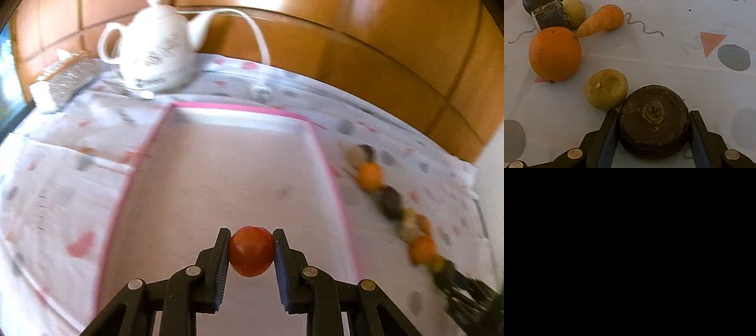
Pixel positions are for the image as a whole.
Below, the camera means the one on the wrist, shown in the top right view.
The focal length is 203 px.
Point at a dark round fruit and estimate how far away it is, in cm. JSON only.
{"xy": [654, 130], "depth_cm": 10.1}
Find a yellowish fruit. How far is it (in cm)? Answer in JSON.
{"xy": [606, 89], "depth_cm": 11.7}
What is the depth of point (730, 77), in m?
0.15
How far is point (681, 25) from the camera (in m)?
0.18
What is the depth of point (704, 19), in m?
0.19
